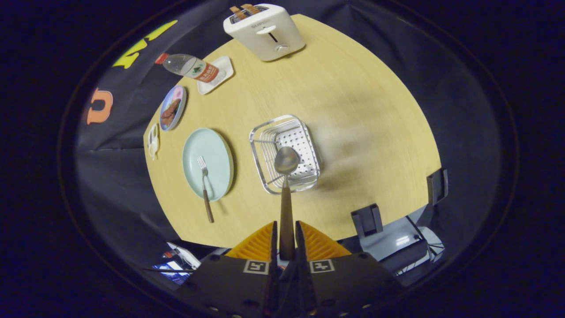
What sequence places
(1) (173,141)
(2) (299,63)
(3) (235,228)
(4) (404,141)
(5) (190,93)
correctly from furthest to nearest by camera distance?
1. (1) (173,141)
2. (5) (190,93)
3. (3) (235,228)
4. (2) (299,63)
5. (4) (404,141)

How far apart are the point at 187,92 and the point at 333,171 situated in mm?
574

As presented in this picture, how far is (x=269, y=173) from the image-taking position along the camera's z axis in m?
0.277

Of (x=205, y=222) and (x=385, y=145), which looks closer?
(x=385, y=145)

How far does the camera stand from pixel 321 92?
0.235 m

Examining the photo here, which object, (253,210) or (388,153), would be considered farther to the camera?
(253,210)

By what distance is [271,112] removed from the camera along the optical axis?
26.9 centimetres

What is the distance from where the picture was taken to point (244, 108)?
0.290 metres

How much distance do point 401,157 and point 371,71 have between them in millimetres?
210

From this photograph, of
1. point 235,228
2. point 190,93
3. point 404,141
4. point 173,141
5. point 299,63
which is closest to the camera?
point 404,141

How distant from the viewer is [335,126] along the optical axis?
0.232m

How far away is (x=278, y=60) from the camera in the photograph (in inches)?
10.09

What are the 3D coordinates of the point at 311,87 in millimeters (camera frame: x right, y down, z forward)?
(48, -166, 240)

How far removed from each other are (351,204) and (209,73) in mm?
468

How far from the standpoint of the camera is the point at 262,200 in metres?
0.286

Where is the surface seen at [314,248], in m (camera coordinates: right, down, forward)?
(0.021, 0.073, 0.084)

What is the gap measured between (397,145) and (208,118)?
0.447 metres

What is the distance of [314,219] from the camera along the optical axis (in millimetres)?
252

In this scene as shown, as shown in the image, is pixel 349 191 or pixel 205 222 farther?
pixel 205 222

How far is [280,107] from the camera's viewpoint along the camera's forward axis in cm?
26.2

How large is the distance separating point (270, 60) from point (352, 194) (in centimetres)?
37.6

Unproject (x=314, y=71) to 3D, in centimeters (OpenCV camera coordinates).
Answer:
(5.7, -21.4, 23.4)

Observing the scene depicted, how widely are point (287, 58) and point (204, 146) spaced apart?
1.082ft
